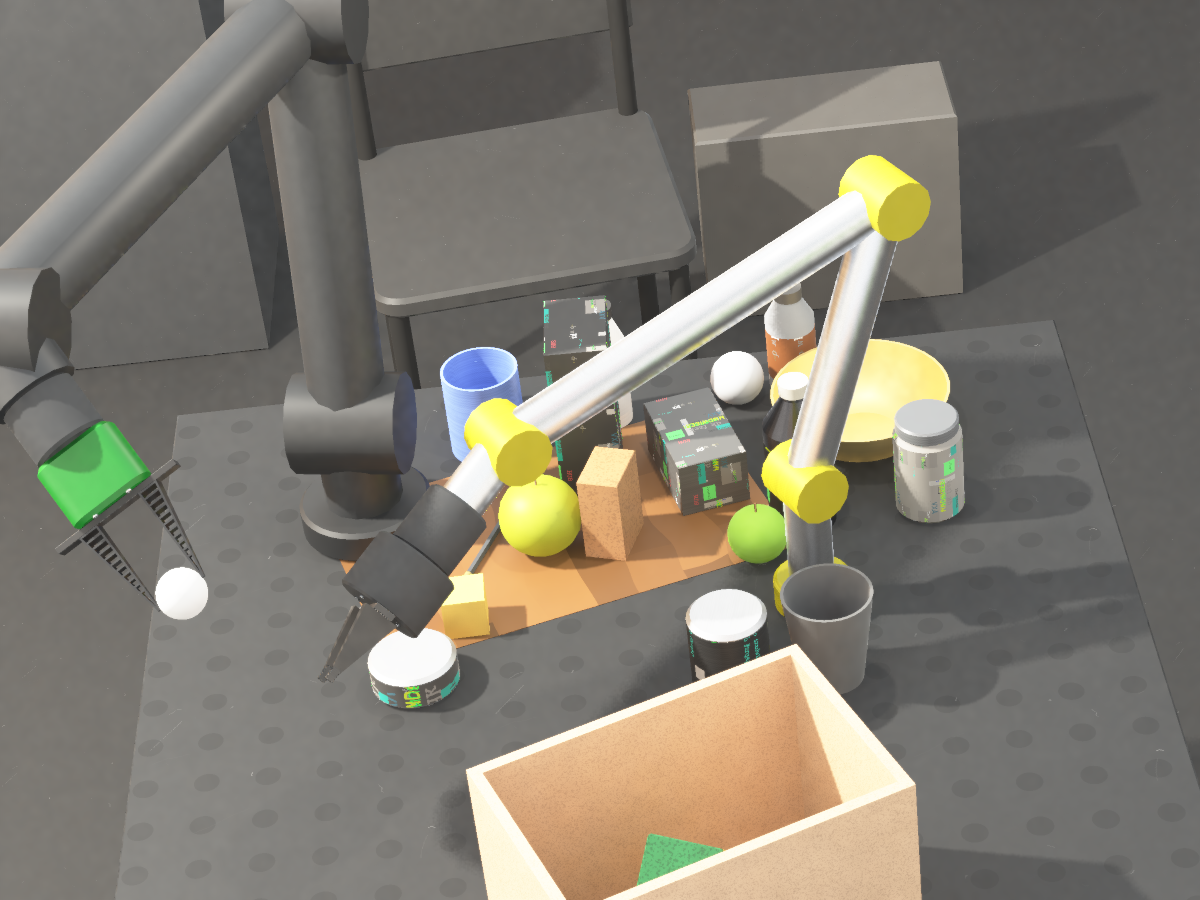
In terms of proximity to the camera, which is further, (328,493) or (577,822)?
(328,493)

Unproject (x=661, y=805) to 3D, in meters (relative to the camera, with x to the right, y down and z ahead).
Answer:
(0.052, 0.298, 2.438)

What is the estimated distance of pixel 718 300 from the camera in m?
2.581

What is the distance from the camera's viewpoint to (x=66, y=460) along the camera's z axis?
2.386 meters

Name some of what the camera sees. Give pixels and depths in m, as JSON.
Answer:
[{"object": "cube", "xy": [466, 608], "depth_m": 2.802}, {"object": "ball", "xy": [181, 593], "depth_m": 2.367}]

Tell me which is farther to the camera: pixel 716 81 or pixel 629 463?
pixel 716 81

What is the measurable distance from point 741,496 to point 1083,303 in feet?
5.485

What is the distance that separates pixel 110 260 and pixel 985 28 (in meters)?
3.017

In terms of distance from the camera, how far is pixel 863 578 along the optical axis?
8.793ft

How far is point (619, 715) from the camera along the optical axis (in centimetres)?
237.3

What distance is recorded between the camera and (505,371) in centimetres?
306.1

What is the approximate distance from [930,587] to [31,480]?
1.968m

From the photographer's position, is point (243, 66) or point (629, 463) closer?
point (243, 66)

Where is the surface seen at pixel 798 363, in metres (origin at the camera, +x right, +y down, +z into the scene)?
(0.208, -0.091, 3.046)

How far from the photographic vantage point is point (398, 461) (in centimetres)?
288.0

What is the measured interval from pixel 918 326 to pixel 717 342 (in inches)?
12.23

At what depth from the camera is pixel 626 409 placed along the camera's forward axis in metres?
3.073

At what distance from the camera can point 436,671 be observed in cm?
273.0
